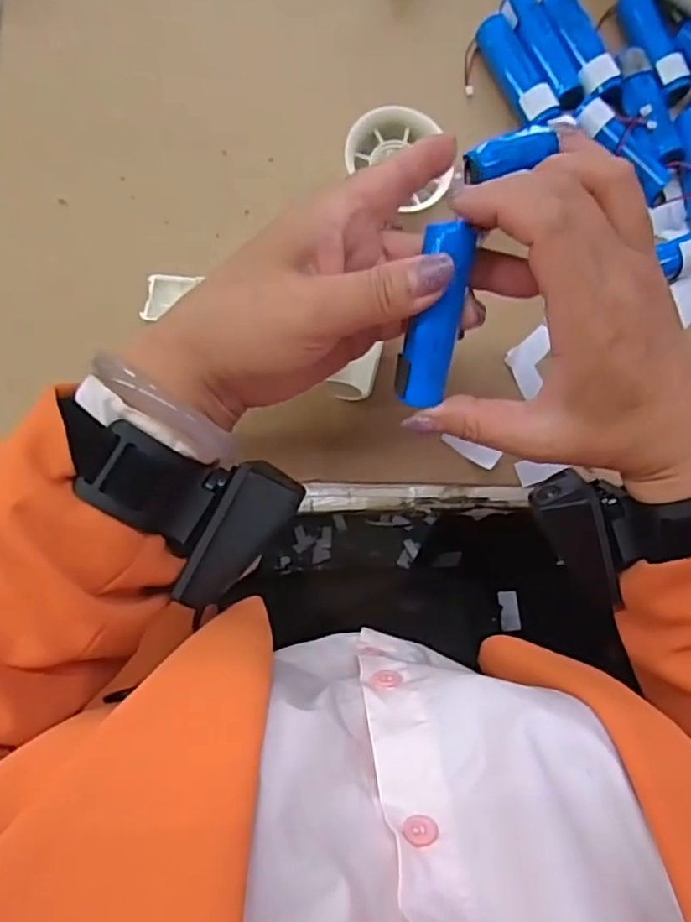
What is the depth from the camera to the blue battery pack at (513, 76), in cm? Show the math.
Edges: (482, 21), (546, 121)
Actual span parallel to the image plane: about 7.3 cm
Apparent span = sqrt((546 - 482)^2 + (121 - 21)^2) = 119 px
Focal length: about 650 px
Depth = focal length * actual span / apparent span = 650 * 7.3 / 119 = 39.9 cm
